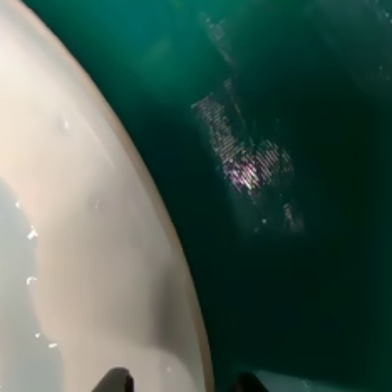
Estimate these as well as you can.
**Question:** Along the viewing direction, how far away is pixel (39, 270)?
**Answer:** Roughly 11.2 cm

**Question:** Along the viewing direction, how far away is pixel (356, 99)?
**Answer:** Roughly 9.5 cm

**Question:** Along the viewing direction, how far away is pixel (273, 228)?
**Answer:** Roughly 10.2 cm

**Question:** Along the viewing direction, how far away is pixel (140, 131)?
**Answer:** Roughly 10.5 cm

